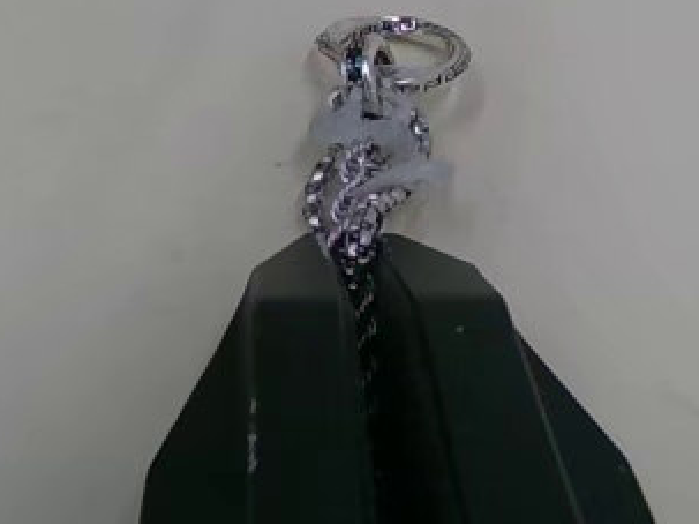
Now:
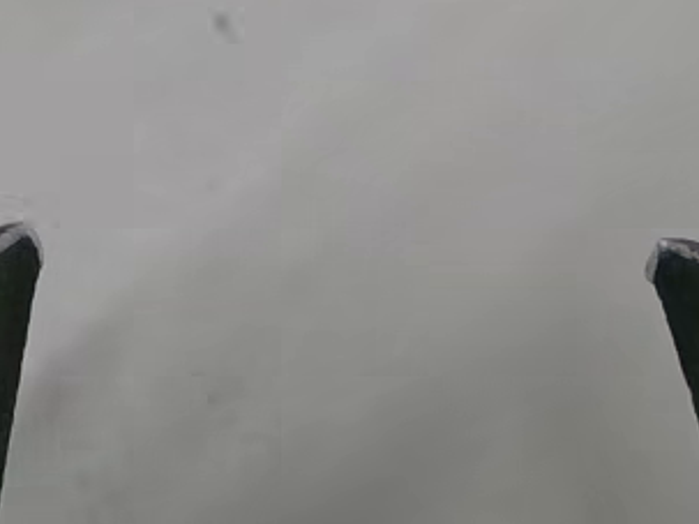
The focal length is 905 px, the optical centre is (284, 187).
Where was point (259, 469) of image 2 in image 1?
out of view
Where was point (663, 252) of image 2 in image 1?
on the gripper
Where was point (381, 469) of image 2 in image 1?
out of view
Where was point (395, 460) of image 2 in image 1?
out of view
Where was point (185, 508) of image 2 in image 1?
out of view
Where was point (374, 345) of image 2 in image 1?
out of view
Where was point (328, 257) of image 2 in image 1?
out of view
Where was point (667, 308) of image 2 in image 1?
on the gripper
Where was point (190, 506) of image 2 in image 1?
out of view
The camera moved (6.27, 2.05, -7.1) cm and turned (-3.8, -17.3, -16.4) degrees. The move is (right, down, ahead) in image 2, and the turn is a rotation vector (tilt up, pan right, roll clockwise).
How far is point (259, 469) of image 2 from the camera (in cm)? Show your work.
In image 1: out of view, so can't triangulate
Estimated depth ≈ 12.9 cm
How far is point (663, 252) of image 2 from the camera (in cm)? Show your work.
In image 1: it moves with the camera, so can't triangulate
Estimated depth ≈ 9.9 cm
